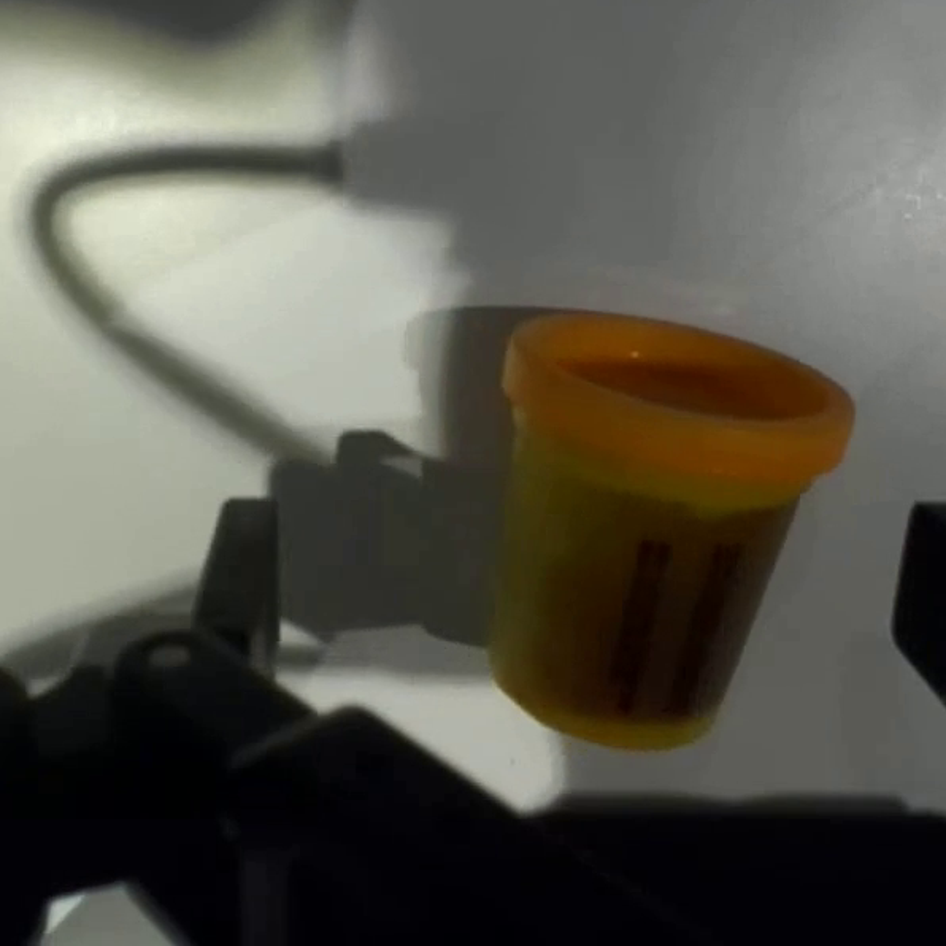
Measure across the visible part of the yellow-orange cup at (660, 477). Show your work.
Real size: about 6.8 cm
Edge pixels: (604, 743), (692, 329)
Apparent size = sqrt((692 - 604)^2 + (743 - 329)^2) = 423 px
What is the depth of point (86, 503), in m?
0.208
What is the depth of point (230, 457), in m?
0.206
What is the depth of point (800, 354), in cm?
19.9
